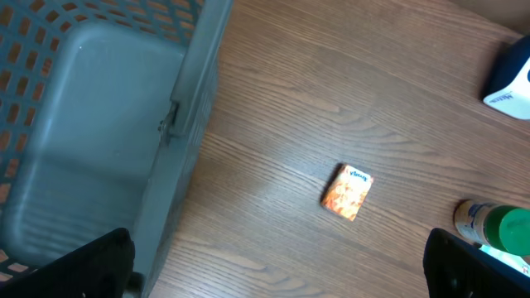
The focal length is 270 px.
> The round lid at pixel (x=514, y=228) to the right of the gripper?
Yes
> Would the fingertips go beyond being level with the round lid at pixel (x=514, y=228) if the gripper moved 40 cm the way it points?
Yes
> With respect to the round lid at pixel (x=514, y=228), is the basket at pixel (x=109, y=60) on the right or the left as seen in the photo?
Left
